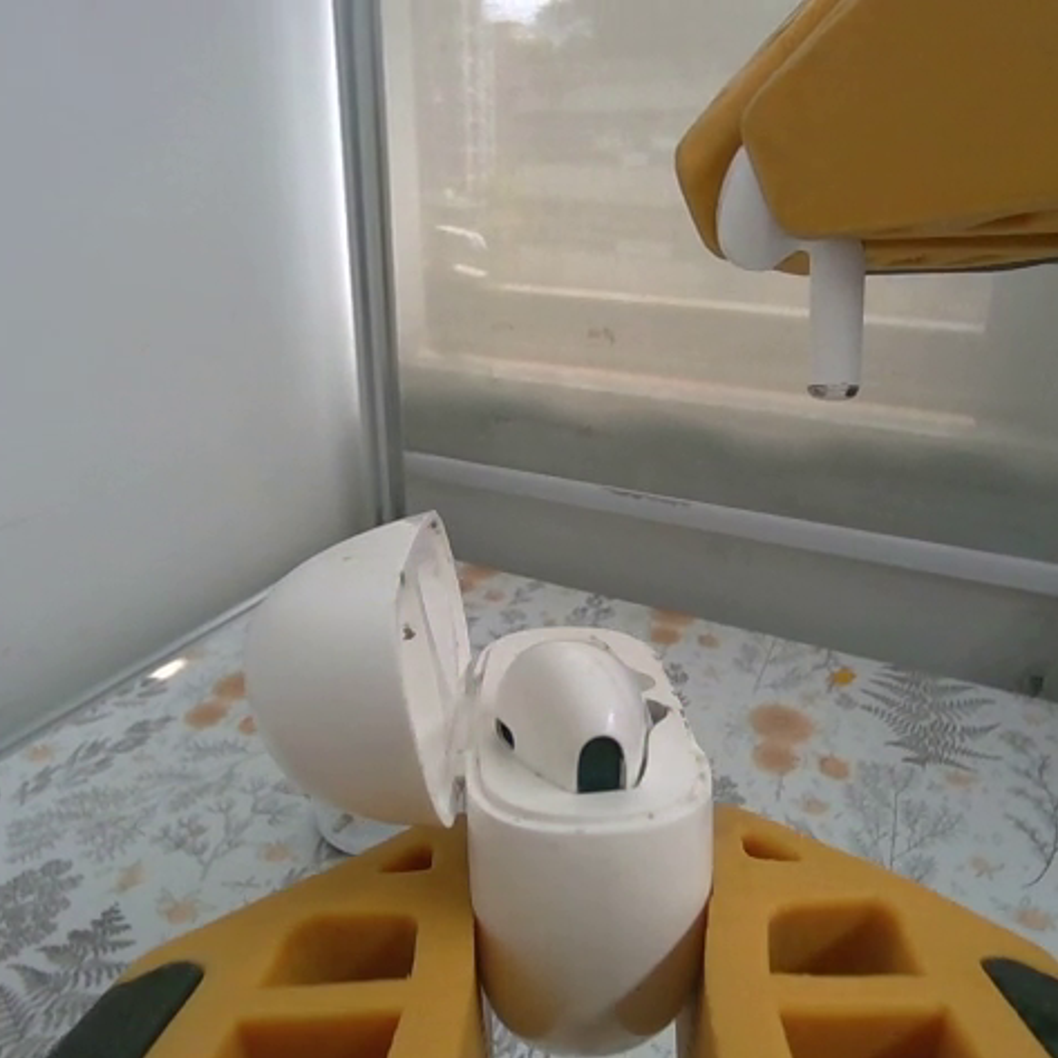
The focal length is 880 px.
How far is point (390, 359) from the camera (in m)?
0.89
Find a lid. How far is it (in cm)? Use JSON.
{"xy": [359, 645], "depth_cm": 7.0}
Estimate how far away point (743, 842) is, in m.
0.08
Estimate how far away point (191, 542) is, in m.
0.77
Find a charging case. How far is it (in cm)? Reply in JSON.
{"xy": [372, 692], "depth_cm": 6.9}
